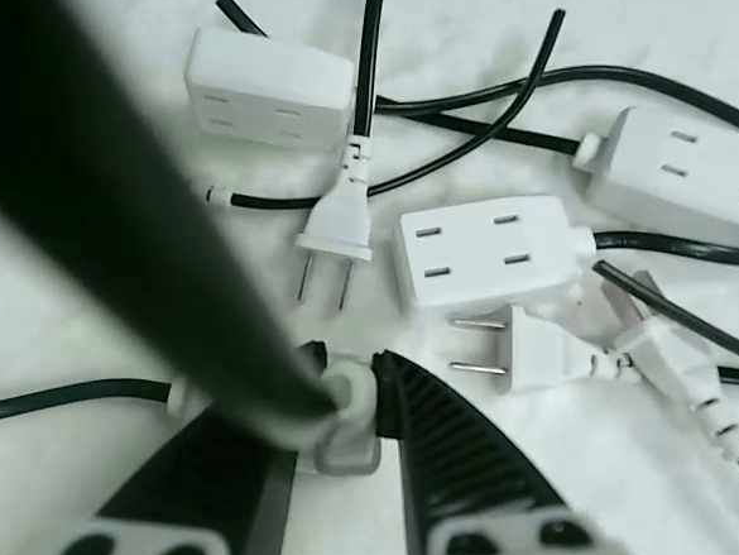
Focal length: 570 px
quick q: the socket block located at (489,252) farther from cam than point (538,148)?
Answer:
No
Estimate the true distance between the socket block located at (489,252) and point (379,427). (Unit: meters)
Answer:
~0.058m
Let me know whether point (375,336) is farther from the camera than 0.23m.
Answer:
No
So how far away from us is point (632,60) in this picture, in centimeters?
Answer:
It's about 19.5cm away.
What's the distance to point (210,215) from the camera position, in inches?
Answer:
About 7.0in.
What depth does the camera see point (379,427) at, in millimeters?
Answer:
The depth is 125mm.
